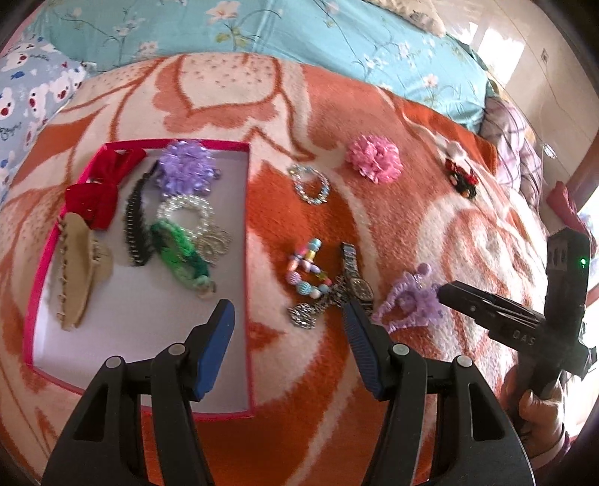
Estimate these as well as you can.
Need the closer of the spot at pixel [257, 70] and the spot at pixel [452, 291] to the camera. Use a full sentence.
Comparing the spot at pixel [257, 70] with the spot at pixel [452, 291], the nearer to the camera is the spot at pixel [452, 291].
how far is the spot at pixel [216, 173] from the spot at pixel [452, 291] in real life
[centimeters] Use a full sentence.
Going straight from the spot at pixel [452, 291] to the spot at pixel [216, 173] covers 27.2 centimeters.
Range to the spot at pixel [458, 129], in centimeters? Use a full sentence.
From where the picture was taken, the spot at pixel [458, 129] is about 51.0 centimeters away.
